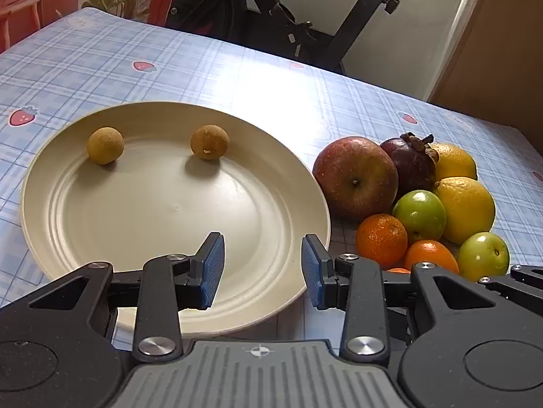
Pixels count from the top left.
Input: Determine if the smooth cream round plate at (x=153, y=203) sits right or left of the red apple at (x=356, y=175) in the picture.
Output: left
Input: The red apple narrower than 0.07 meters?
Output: yes
